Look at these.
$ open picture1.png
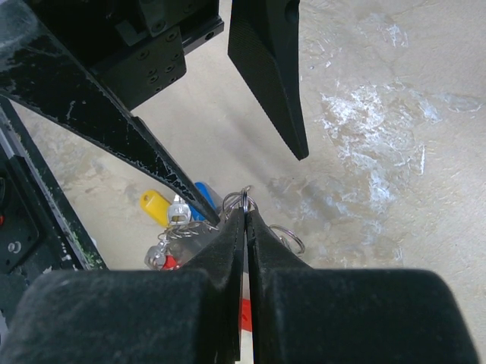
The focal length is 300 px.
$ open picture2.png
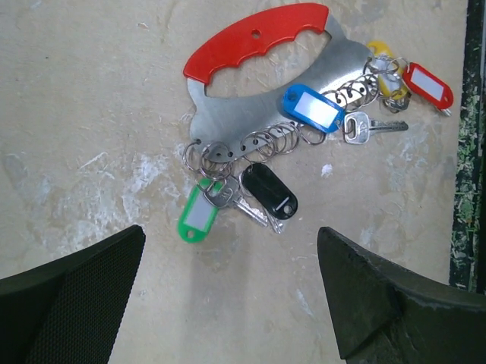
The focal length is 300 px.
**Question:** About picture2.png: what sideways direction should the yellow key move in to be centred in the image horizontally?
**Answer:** left

